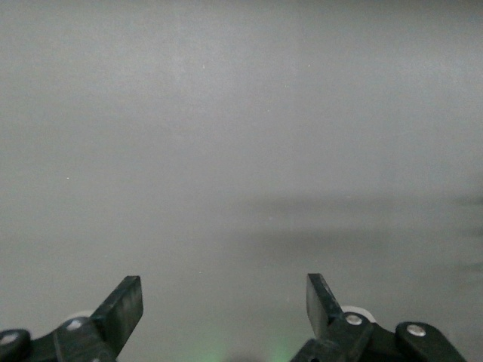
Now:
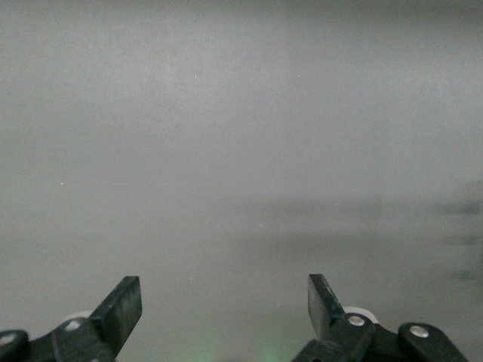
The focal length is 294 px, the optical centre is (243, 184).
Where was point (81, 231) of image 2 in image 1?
[88, 226]
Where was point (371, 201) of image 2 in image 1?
[383, 193]
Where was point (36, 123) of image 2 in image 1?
[41, 116]
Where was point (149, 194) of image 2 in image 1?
[156, 187]
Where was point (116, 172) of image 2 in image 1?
[123, 165]
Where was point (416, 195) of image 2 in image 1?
[429, 187]
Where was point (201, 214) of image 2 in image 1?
[209, 208]
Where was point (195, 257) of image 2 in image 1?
[203, 252]
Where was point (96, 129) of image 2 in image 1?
[102, 121]
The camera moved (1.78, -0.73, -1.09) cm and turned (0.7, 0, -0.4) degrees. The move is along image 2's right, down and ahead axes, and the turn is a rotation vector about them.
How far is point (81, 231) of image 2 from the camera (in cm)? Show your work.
Same point in image 1: (88, 226)
Lens distortion: small
Corrected for the turn = (88, 226) rotated by (-0.7, 0, 0.4) degrees = (87, 229)
Shift in x = 87 - 81 = 6 px, too small to triangulate
Depth by eye ≈ 59.2 cm
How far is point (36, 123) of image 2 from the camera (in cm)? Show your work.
Same point in image 1: (41, 116)
Lens distortion: small
Corrected for the turn = (41, 116) rotated by (-0.7, 0, 0.4) degrees = (42, 118)
Shift in x = 42 - 36 = 6 px, too small to triangulate
Depth by eye ≈ 54.8 cm
